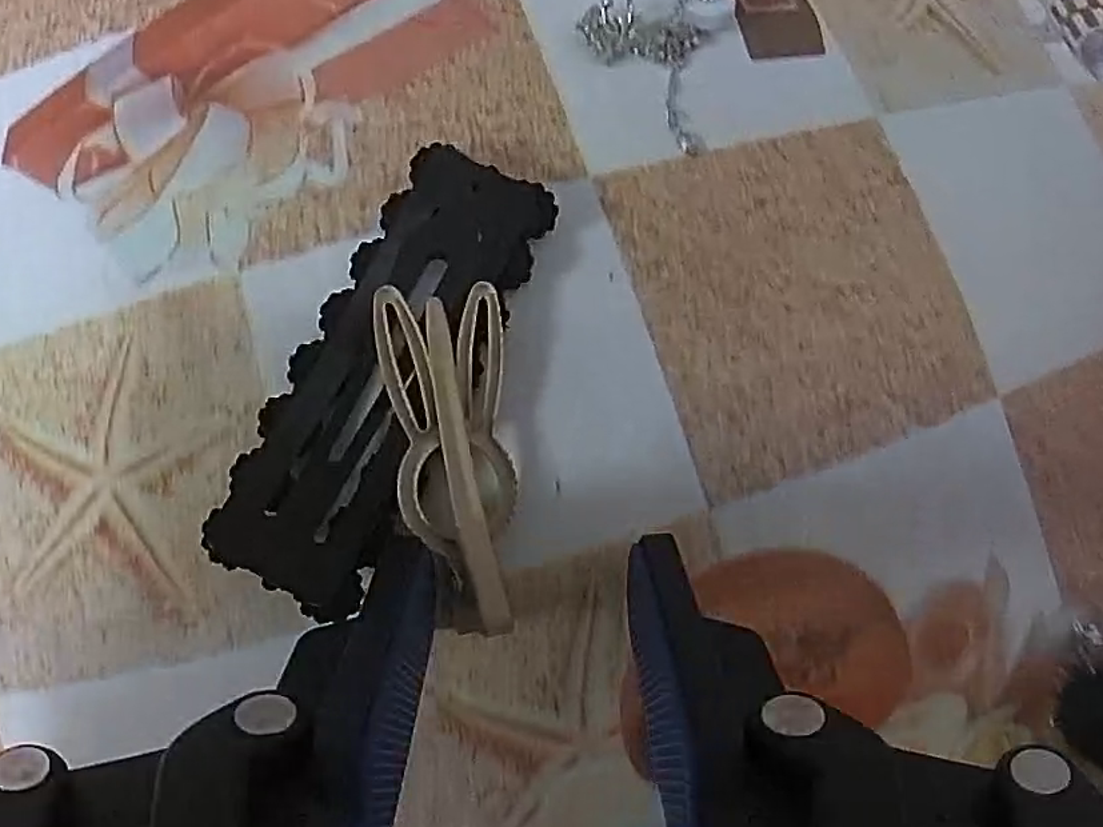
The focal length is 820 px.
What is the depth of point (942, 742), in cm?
12.5
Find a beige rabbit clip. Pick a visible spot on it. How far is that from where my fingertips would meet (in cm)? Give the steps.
Where the fingertips would meet: at (529, 560), depth ≈ 13.1 cm
Beige rabbit clip: at (450, 424), depth ≈ 12.6 cm
Ahead = object depth - fingertip depth = 12.6 - 13.1 = -0.5 cm
Right of the fingertips ≈ -1.2 cm
Down from the fingertips ≈ -2.3 cm
Total distance = sqrt(ahead^2 + right^2 + down^2) = sqrt((-0.5)^2 + (-1.2)^2 + (-2.3)^2) = 2.6 cm
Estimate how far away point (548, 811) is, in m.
0.12
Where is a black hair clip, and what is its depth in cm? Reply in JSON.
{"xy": [318, 428], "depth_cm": 12.7}
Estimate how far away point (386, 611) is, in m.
0.09
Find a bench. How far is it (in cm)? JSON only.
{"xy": [790, 264], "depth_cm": 14.8}
